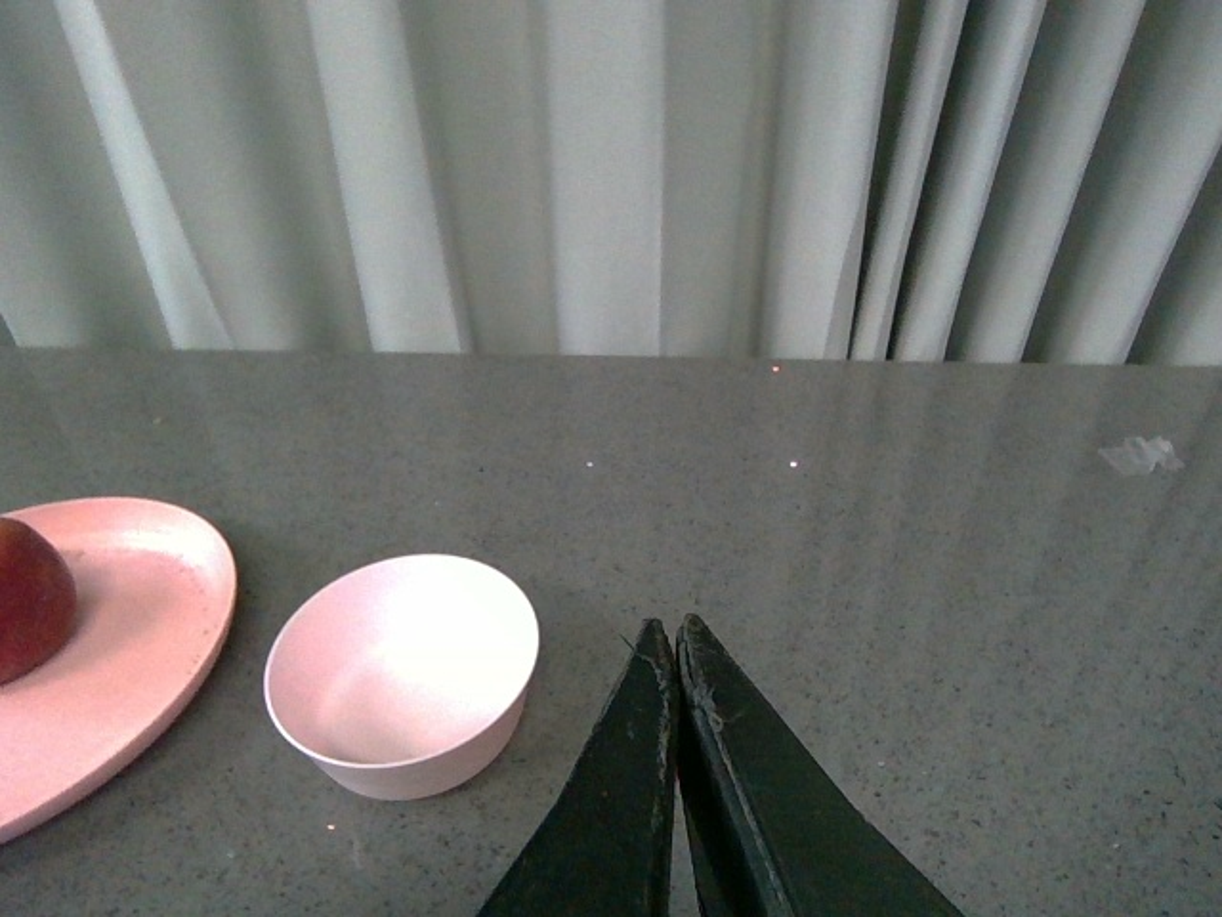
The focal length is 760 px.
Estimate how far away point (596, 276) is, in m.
0.63
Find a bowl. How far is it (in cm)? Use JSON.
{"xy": [396, 677], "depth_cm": 38.0}
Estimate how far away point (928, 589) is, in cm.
43.7
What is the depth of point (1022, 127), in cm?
55.0
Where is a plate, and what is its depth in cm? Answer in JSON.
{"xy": [155, 574], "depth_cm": 44.2}
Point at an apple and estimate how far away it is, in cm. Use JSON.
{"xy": [35, 577], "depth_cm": 37.4}
